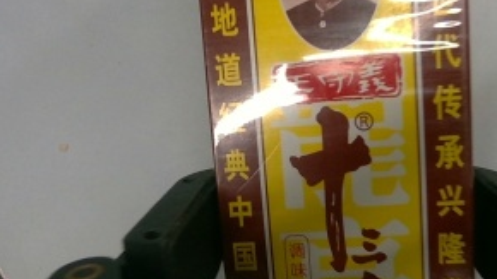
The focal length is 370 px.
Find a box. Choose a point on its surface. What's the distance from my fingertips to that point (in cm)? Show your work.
Where the fingertips would meet: pixel (339, 192), depth ≈ 11.2 cm
Box: pixel (336, 47), depth ≈ 7.1 cm
Forward = object depth - fingertip depth = 7.1 - 11.2 = -4.1 cm
Right of the fingertips ≈ -0.4 cm
Down from the fingertips ≈ -3.0 cm
Straight-line distance = √(forward² + right² + down²) = √((-4.1)² + (-0.4)² + (-3.0)²) = 5.1 cm
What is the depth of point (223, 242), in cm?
7.8
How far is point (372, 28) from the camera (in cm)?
7.0
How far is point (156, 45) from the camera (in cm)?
10.8
